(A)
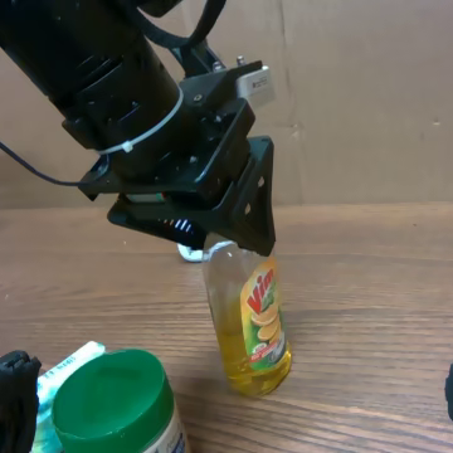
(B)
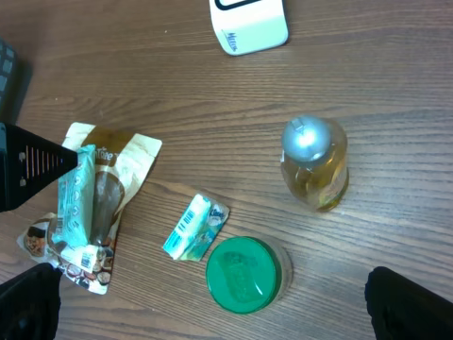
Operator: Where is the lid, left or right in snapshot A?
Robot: left
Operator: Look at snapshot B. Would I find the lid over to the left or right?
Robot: right
